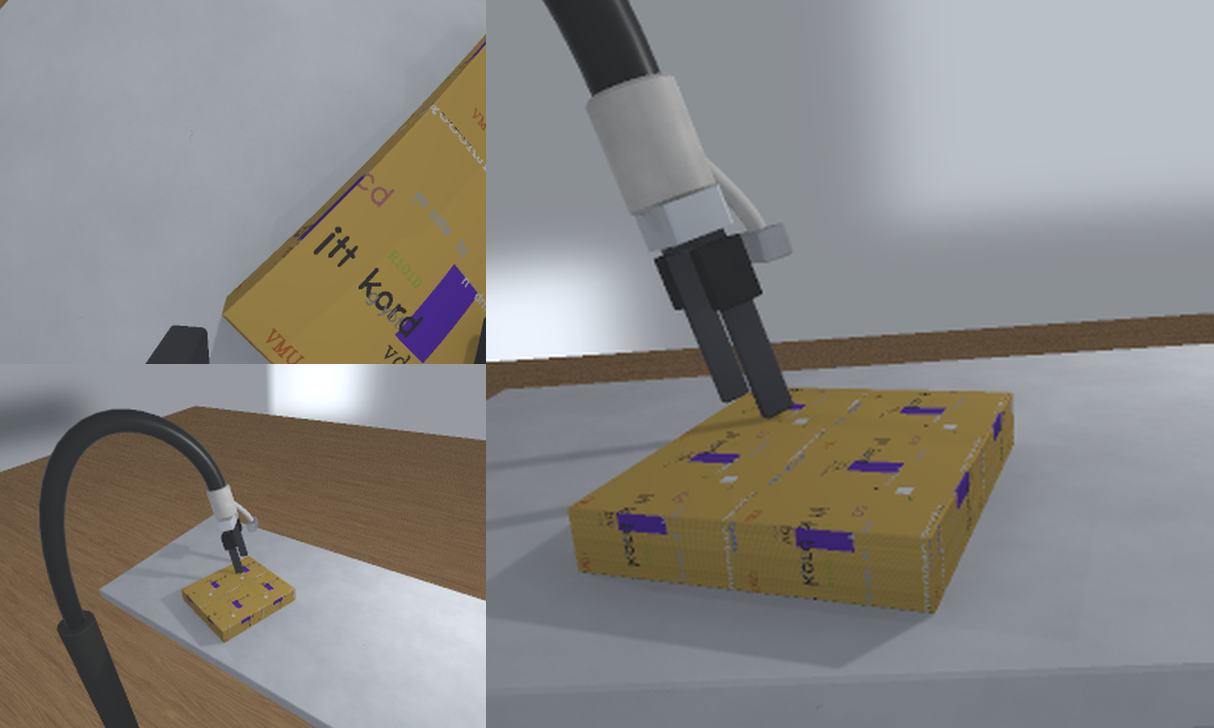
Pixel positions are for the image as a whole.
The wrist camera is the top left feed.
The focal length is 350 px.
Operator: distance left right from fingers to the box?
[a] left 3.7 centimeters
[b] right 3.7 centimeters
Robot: [b]
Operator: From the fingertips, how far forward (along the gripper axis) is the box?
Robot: 0.9 centimeters.
